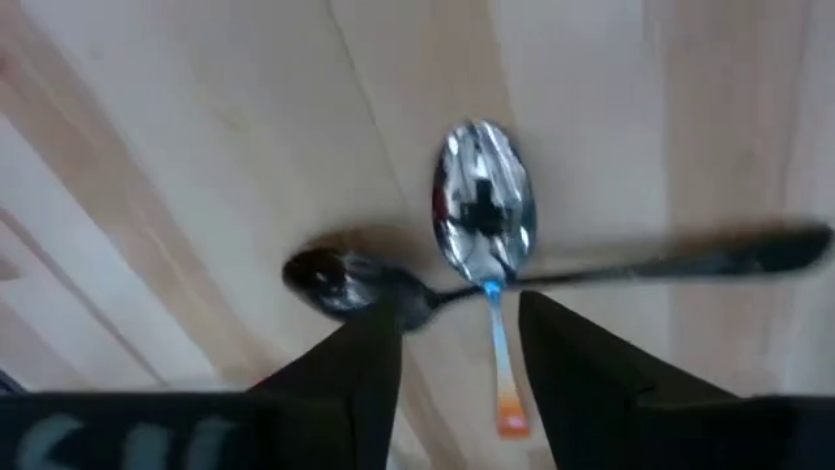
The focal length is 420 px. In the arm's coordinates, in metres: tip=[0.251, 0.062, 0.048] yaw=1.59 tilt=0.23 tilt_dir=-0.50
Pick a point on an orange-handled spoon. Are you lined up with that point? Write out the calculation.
Orange-handled spoon: at (483, 216)
Where the gripper would land: (470, 224)
Gap right in the picture ~ 0.004 m
Gap up in the picture ~ 0.003 m
Picture right, in the arm's axes = (cos(yaw), sin(yaw)) = (cos(1.59), sin(1.59)) = (-0.019, 1.000)
Picture up, in the arm's axes = (-sin(yaw), cos(yaw)) = (-1.000, -0.019)
Move = gap right * picture right + gap up * picture up = 0.004 * (-0.019, 1.000) + 0.003 * (-1.000, -0.019) = (-0.003, 0.004) m
Goal = tip + move = (0.251, 0.062) + (-0.003, 0.004) = (0.248, 0.066) m
Length of the move = sqrt((-0.003)**2 + 0.004**2) = 0.005 m
Lined up (within 0.02 m)? 0.005 < 0.02, so yes
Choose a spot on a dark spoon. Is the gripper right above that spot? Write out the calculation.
Dark spoon: at (342, 280)
Where the gripper would land: (470, 224)
Gap right in the picture ~ -0.049 m
Gap up in the picture ~ -0.027 m
Picture right, in the arm's axes = (cos(yaw), sin(yaw)) = (cos(1.59), sin(1.59)) = (-0.019, 1.000)
Picture up, in the arm's axes = (-sin(yaw), cos(yaw)) = (-1.000, -0.019)
Move = gap right * picture right + gap up * picture up = -0.049 * (-0.019, 1.000) + (-0.027) * (-1.000, -0.019) = (0.028, -0.048) m
Goal = tip + move = (0.251, 0.062) + (0.028, -0.048) = (0.279, 0.014) m
Length of the move = sqrt(0.028**2 + (-0.048)**2) = 0.056 m
Lined up (within 0.02 m)? 0.056 >= 0.02, so no
